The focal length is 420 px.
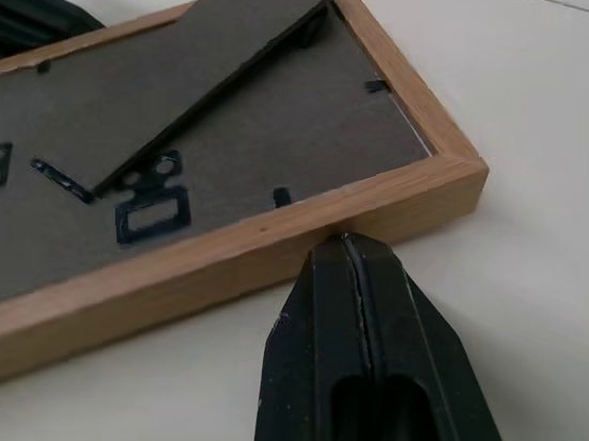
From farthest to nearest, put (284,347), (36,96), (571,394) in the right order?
(36,96), (571,394), (284,347)

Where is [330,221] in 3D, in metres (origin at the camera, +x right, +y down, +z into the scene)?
(0.008, 0.000, 0.093)

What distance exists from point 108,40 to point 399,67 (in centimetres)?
11.0

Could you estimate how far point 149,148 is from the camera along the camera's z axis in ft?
0.381

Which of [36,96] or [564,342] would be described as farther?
[36,96]

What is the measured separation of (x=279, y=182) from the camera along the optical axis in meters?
0.103

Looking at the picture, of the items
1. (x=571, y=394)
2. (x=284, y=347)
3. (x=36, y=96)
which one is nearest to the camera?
(x=284, y=347)

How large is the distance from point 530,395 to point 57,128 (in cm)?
14.6

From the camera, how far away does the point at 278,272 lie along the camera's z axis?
0.334 ft

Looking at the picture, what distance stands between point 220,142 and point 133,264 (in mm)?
40

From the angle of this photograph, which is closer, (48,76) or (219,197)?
(219,197)

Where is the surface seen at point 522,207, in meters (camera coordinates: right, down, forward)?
(0.065, -0.004, 0.118)

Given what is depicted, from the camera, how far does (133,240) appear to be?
100 millimetres

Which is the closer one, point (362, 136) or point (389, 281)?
point (389, 281)

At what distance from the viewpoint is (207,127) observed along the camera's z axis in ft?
0.393

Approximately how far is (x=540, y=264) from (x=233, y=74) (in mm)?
100

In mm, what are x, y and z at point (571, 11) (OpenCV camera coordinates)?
(114, -86, 167)

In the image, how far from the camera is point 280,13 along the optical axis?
0.131 m

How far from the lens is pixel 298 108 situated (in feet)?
0.387

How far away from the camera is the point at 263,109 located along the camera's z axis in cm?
12.0

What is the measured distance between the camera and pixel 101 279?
96 mm

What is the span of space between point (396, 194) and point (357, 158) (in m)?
0.015

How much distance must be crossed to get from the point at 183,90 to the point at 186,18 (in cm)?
3.6
